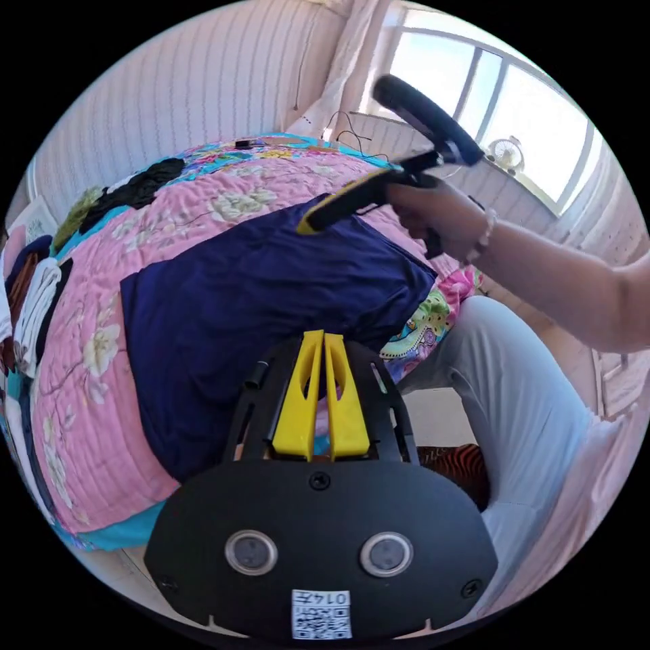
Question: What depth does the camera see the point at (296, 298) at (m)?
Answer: The point at (296, 298) sits about 0.26 meters away.

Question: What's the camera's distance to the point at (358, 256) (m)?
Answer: About 0.31 meters.

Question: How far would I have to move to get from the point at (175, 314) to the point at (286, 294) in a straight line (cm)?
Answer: 16 centimeters

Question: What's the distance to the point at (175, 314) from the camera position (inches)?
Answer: Close to 9 inches.

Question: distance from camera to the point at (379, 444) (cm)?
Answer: Somewhere near 6 centimeters.

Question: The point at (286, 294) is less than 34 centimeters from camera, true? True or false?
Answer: true

